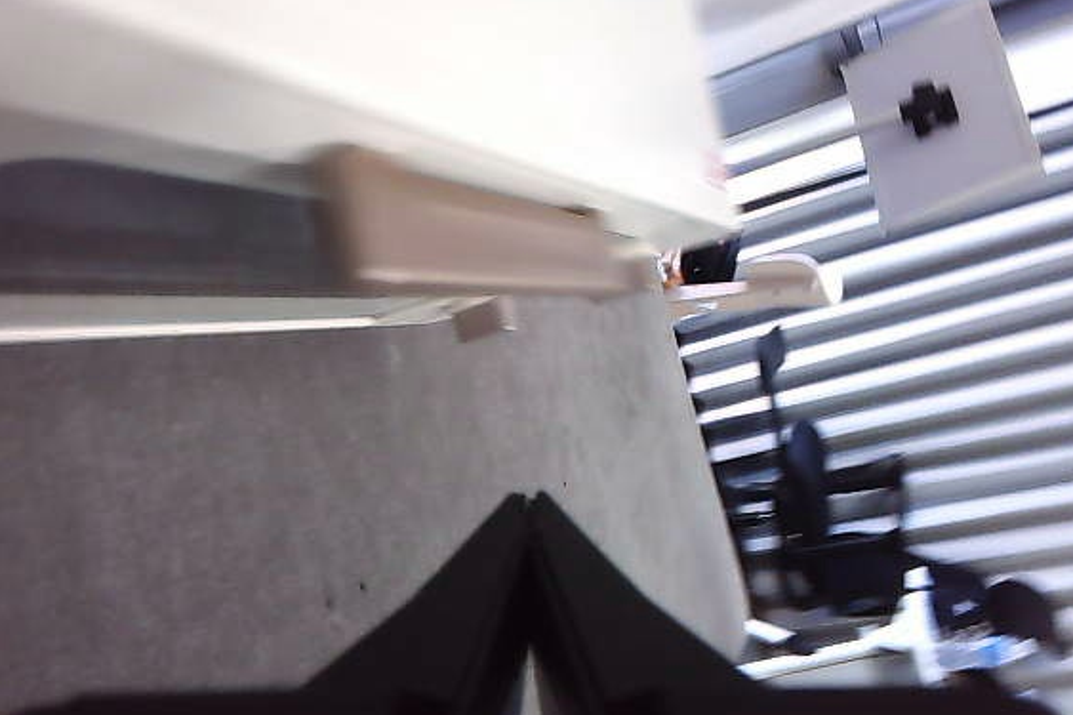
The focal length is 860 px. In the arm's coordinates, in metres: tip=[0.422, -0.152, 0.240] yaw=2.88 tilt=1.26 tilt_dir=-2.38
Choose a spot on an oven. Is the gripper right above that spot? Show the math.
Oven: at (286, 21)
Spot straight below the gripper: left of the picture
Offset right in the picture ≈ -0.050 m, after correcting for the viewing angle (in raw pixels, the point is right of the landing spot)
Offset up in the picture ≈ 0.074 m
Picture right, in the arm's axes = (cos(yaw), sin(yaw)) = (cos(2.88), sin(2.88)) = (-0.966, 0.259)
Picture up, in the arm's axes = (-sin(yaw), cos(yaw)) = (-0.259, -0.966)
Move = offset right * picture right + offset up * picture up = -0.050 * (-0.966, 0.259) + 0.074 * (-0.259, -0.966) = (0.029, -0.084) m
Goal = tip + move = (0.422, -0.152) + (0.029, -0.084) = (0.451, -0.236) m
Distance to move = sqrt(0.029^2 + (-0.084)^2) = 0.089 m
Lined up (within 0.02 m)? 0.089 >= 0.02, so no
